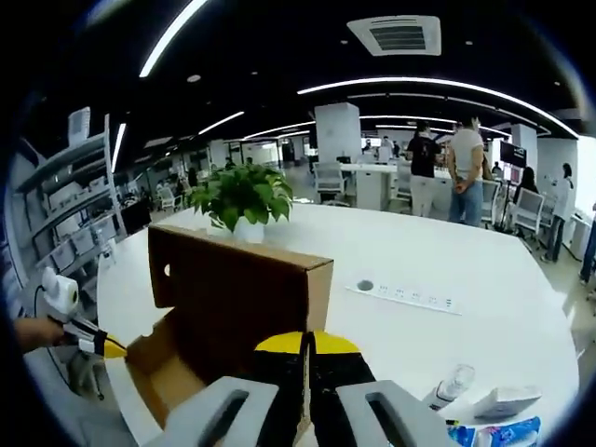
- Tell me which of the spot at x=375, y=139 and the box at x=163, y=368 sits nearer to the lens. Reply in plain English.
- The nearer one is the box at x=163, y=368.
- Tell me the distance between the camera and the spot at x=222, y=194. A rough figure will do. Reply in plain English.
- It's 2 feet away.
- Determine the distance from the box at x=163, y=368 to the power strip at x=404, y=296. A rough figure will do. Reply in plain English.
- Roughly 2 feet.
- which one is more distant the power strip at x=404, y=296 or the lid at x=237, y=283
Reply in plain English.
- I think the power strip.
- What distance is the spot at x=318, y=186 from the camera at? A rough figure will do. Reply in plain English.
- 11 feet or so.
